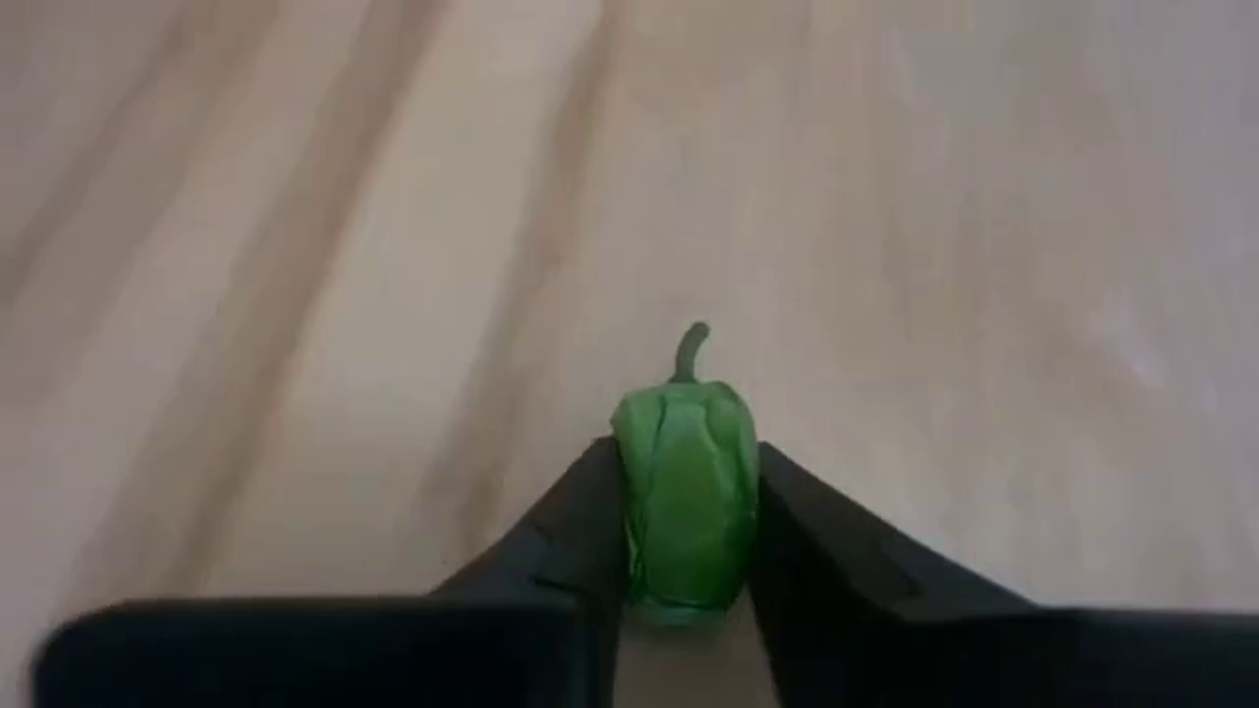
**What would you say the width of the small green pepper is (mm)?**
20 millimetres.

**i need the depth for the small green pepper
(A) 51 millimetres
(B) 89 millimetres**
(B)

